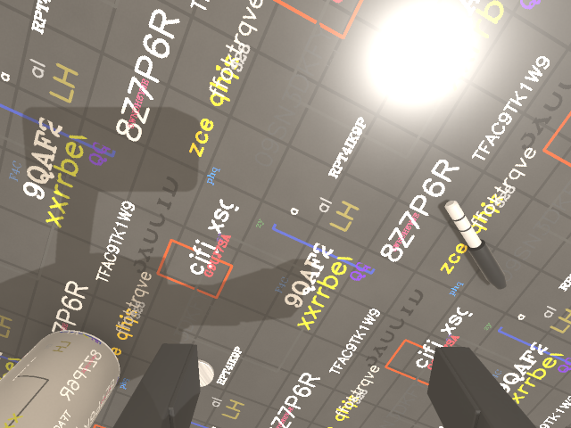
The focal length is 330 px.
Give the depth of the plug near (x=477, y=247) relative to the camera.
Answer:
Approx. 7.1 inches
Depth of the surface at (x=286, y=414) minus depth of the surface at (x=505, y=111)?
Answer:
Approx. 2.5 inches
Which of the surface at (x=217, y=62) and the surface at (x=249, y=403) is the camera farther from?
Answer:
The surface at (x=249, y=403)
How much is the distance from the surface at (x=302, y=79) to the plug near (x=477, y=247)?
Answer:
Approx. 5.0 inches
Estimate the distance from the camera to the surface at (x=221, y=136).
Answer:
Approx. 6.6 inches
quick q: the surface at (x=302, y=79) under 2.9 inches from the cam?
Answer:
No
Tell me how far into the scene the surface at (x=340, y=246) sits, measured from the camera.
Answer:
Approx. 7.4 inches
